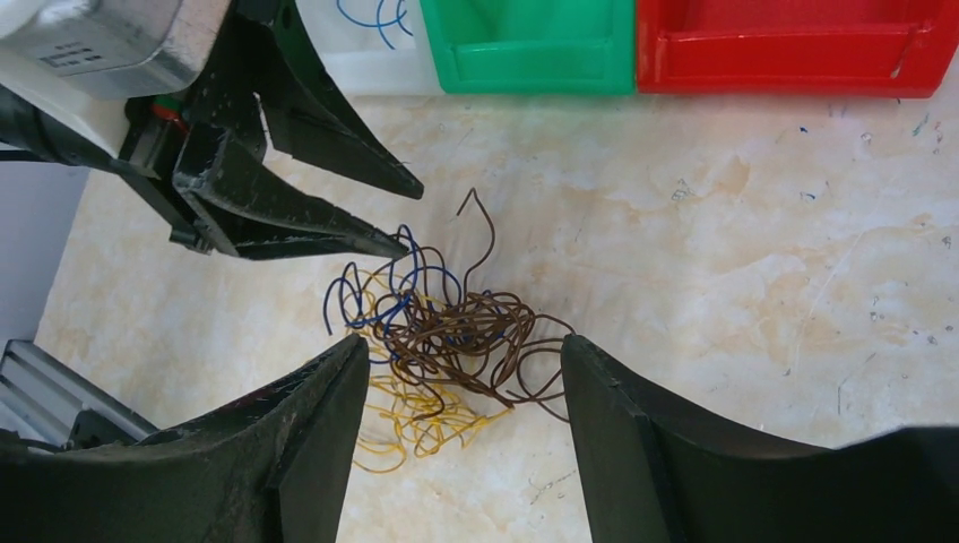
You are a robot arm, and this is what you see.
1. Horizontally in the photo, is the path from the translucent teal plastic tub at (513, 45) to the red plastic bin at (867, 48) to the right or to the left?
right
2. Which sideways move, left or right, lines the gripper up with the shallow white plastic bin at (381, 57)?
left
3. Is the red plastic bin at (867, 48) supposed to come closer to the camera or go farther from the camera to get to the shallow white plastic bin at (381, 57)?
farther
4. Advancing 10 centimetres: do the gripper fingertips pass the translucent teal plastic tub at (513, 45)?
no
